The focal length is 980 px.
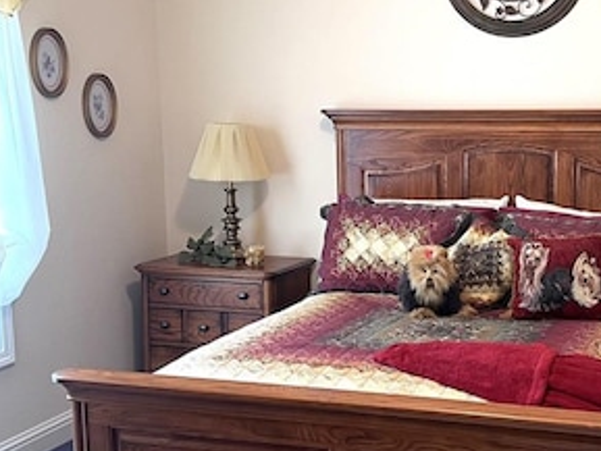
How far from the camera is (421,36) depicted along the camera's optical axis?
13.9 feet

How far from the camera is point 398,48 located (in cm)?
429

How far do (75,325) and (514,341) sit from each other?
201 cm

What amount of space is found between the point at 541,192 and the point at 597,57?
60 centimetres

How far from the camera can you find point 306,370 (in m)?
2.74

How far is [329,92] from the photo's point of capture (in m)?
4.45

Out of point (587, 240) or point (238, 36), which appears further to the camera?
point (238, 36)

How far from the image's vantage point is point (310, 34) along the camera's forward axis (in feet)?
14.6

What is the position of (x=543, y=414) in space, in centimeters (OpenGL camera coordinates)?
(56, -43, -219)

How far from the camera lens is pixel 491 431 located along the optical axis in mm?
2238

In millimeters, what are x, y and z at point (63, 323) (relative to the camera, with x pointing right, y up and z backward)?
(-970, -406, -4155)

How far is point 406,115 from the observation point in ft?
13.9

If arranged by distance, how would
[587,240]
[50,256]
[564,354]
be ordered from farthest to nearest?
[50,256] → [587,240] → [564,354]

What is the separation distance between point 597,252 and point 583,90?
94 centimetres

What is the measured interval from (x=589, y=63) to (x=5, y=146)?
90.3 inches

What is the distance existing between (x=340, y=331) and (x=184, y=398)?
0.82 metres

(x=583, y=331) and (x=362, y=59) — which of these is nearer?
(x=583, y=331)

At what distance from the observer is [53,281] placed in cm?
408

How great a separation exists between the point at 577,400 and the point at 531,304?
919 mm

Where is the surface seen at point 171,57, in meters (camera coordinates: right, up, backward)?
(-0.59, 0.78, -4.71)

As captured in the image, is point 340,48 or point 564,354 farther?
point 340,48

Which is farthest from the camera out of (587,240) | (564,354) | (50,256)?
(50,256)

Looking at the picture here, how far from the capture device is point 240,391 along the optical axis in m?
2.46
